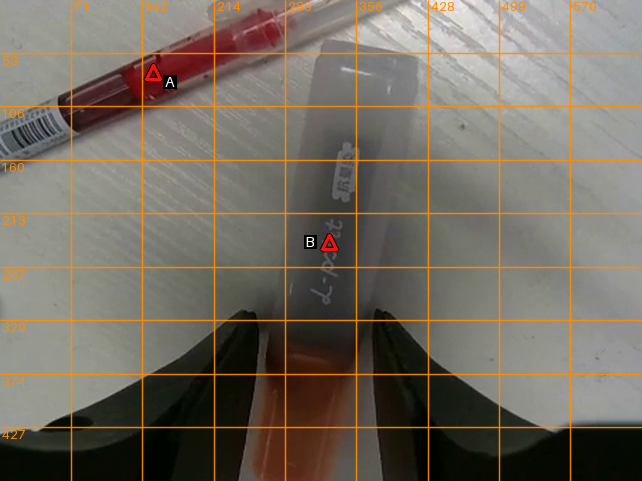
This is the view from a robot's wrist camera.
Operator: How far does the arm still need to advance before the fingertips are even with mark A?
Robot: ~3 centimeters.
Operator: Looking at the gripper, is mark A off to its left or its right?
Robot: Left.
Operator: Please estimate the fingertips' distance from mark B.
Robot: ~3 centimeters.
